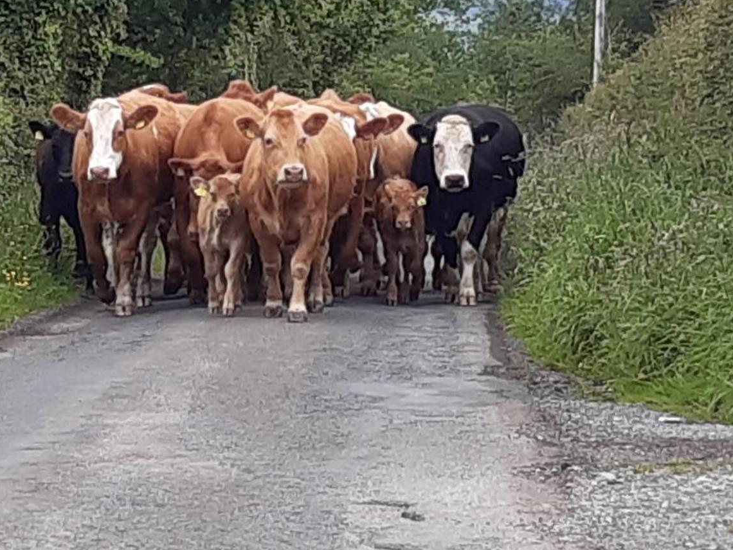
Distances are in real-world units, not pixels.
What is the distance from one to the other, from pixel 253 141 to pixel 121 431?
776cm

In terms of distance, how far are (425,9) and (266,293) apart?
3800 cm

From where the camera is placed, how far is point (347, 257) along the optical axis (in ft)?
63.3

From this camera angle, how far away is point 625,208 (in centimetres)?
1513

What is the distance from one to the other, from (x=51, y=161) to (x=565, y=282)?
7650 millimetres

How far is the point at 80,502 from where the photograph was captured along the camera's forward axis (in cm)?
782

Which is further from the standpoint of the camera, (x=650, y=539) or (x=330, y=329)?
(x=330, y=329)

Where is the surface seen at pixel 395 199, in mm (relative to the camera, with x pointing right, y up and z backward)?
(288, 766, -18524)

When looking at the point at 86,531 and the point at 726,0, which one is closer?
the point at 86,531

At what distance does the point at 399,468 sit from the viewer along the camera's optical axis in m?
8.64

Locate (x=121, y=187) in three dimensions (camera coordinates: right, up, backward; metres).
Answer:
(-2.37, 0.85, -17.63)

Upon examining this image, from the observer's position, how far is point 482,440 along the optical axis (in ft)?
31.2

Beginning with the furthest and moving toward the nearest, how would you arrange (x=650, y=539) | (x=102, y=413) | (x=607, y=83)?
1. (x=607, y=83)
2. (x=102, y=413)
3. (x=650, y=539)

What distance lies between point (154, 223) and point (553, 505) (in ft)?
36.7

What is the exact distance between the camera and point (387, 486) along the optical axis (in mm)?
8204

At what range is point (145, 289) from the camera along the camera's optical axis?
18406 mm

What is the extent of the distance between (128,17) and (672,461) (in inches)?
780

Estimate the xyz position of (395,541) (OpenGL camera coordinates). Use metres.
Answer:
(0.11, -1.03, -7.12)

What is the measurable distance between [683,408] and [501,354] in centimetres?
309

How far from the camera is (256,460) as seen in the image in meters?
8.85

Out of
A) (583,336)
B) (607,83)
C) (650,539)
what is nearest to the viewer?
(650,539)

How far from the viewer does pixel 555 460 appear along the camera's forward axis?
351 inches

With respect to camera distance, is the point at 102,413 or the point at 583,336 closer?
the point at 102,413
